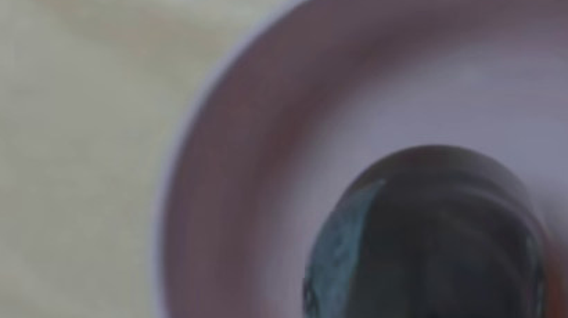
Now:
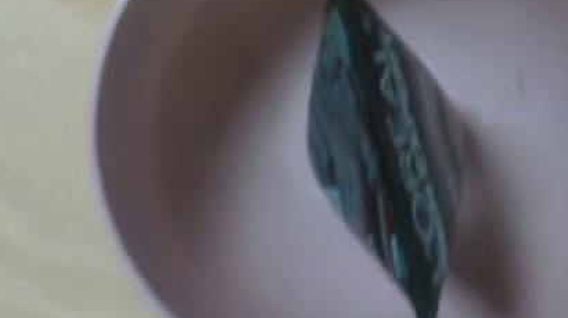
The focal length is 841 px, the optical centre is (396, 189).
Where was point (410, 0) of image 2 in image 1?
[470, 50]
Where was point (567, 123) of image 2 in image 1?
out of view
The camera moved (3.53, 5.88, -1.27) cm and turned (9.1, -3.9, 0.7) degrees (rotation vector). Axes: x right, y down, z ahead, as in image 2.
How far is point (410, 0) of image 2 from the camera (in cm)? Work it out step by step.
Match in image 1: (470, 50)
Lens distortion: small
Without the rotation = (470, 50) rotated by (-9.1, 3.9, -0.7) degrees = (526, 183)
Shift in y = 183 - 0 = 183 px
Pixels from centre = 183 - 189 = -6 px
Depth = (focal length * move down - pixels from centre * move ahead) / shift = (841 * 5.88 - (-6) * (-1.27)) / 183 = (4945.08 - 7.62) / 183 = 4937.46 / 183 = 27.0 cm
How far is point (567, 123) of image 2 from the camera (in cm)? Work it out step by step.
Match in image 1: out of view, so can't triangulate
Depth: about 26.0 cm
